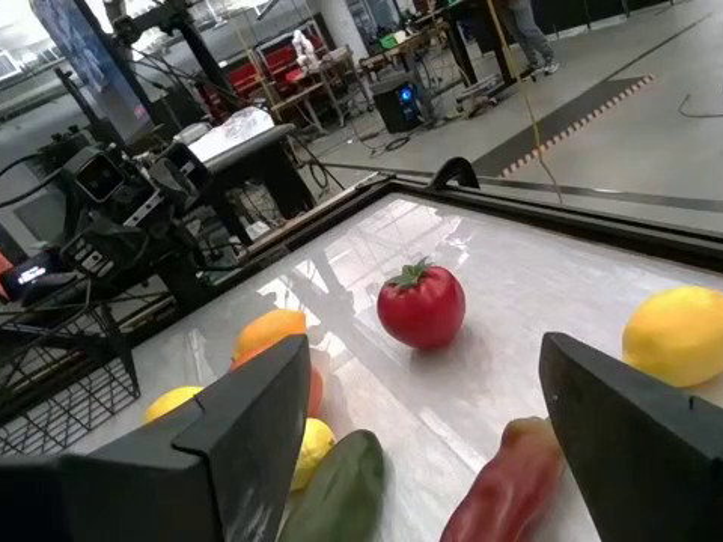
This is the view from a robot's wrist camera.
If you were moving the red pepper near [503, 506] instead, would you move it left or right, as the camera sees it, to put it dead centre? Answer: left
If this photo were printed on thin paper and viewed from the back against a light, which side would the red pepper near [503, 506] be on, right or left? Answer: left
